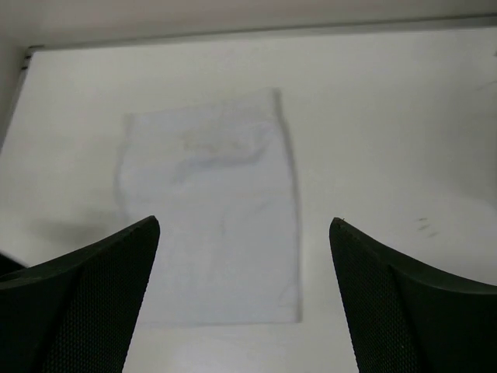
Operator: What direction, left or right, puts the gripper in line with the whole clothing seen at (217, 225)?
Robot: Left
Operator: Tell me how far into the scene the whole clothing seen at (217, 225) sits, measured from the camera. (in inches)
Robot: Approx. 18.1 inches
